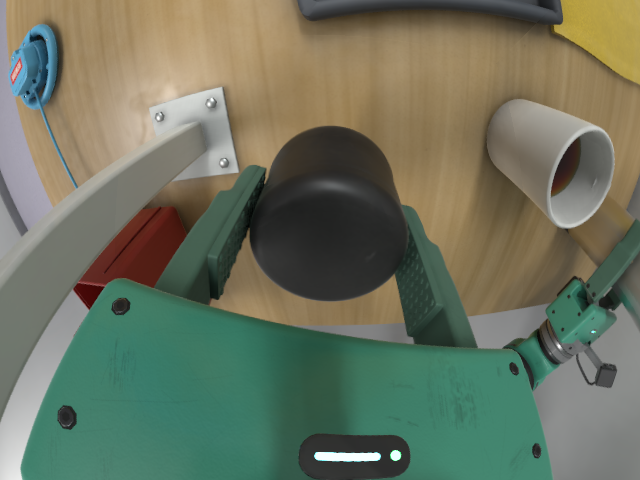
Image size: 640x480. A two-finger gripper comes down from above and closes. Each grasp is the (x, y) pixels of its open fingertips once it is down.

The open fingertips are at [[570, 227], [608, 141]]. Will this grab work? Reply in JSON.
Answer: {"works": false, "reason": "slips"}

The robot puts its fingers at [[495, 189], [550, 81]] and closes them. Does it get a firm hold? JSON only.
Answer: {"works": false, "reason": "slips"}

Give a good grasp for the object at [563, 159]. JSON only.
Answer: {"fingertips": [[534, 211], [580, 112]]}

